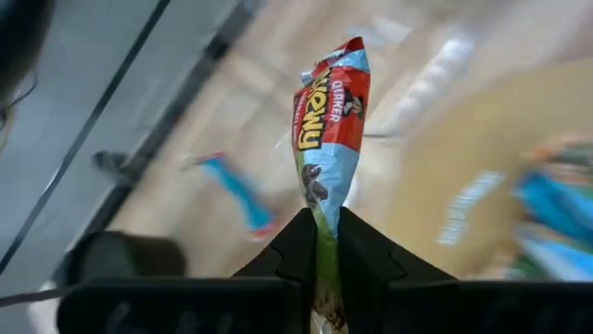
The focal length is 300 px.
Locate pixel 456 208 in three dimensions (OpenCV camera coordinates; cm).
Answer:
(15.3, 3.7, 28.9)

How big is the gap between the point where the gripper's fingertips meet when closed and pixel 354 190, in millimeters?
227

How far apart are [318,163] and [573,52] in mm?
312

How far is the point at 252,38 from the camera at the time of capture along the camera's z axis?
0.40m

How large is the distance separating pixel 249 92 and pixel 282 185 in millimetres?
133

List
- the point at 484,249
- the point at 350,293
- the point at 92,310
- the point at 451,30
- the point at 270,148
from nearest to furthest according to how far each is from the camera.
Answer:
1. the point at 92,310
2. the point at 350,293
3. the point at 484,249
4. the point at 451,30
5. the point at 270,148

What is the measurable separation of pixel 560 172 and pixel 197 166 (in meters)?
0.39

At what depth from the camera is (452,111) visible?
0.985 feet

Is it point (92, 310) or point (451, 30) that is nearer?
point (92, 310)

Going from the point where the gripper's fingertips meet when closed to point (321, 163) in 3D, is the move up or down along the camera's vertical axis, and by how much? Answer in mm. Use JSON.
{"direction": "up", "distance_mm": 21}

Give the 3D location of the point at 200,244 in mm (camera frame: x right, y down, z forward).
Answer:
(-132, 100, 404)

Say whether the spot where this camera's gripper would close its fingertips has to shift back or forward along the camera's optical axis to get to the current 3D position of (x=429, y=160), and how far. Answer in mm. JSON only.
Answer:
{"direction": "forward", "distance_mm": 194}

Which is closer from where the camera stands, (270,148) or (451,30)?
(451,30)

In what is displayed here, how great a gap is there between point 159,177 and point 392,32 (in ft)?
1.21

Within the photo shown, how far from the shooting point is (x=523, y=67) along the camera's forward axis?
11.03 inches

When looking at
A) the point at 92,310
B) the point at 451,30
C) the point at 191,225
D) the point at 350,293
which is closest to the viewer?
the point at 92,310

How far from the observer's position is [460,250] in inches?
11.19

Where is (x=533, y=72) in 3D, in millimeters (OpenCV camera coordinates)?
(218, -90, 276)

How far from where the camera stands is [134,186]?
46.0cm

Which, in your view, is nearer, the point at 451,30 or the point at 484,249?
the point at 484,249

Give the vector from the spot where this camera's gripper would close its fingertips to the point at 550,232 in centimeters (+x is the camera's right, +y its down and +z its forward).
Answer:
(18.8, 3.0, 12.4)

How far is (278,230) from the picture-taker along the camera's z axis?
1.183 ft

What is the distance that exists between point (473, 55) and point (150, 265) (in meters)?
0.41

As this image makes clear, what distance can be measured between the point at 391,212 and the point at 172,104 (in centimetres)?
33.3

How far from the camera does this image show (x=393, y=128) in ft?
1.05

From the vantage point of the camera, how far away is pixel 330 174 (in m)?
0.09

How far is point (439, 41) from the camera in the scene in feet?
1.02
